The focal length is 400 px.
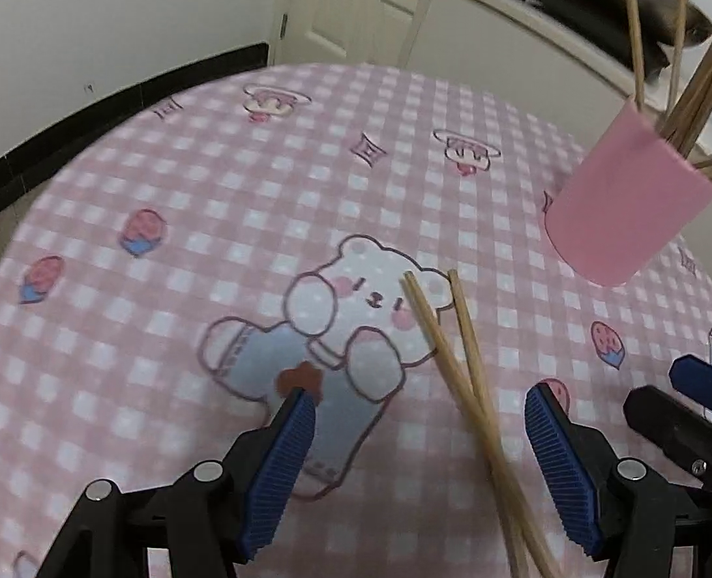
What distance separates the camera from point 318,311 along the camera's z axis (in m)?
0.187

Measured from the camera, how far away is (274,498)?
0.084 meters

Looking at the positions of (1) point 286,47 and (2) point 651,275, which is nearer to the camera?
(2) point 651,275

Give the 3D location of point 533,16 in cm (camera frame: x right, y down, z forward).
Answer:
(20.6, -34.4, 38.4)

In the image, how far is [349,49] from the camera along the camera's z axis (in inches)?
48.46

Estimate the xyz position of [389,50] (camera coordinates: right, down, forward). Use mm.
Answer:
(80, -753, 1118)

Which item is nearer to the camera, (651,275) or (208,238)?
(208,238)

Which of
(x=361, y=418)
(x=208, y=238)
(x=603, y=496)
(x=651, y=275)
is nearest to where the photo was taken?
(x=603, y=496)

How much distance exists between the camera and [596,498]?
0.062m

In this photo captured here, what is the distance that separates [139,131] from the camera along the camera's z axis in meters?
0.232

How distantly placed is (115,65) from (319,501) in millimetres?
1525

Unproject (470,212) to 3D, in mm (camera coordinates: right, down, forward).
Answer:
(71, -48, 243)

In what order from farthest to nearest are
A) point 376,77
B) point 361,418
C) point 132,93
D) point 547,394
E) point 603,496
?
1. point 132,93
2. point 376,77
3. point 361,418
4. point 547,394
5. point 603,496

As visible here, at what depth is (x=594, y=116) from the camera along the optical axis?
401 millimetres

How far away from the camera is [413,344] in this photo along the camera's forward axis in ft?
0.611

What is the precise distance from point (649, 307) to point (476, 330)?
15.0cm

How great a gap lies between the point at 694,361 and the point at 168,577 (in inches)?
9.13

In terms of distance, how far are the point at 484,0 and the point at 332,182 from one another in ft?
1.318

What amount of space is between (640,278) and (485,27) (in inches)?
15.52

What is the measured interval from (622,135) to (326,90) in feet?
0.716

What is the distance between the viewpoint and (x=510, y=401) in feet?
0.583

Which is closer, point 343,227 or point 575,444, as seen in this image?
point 575,444

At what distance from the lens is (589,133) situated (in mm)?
420
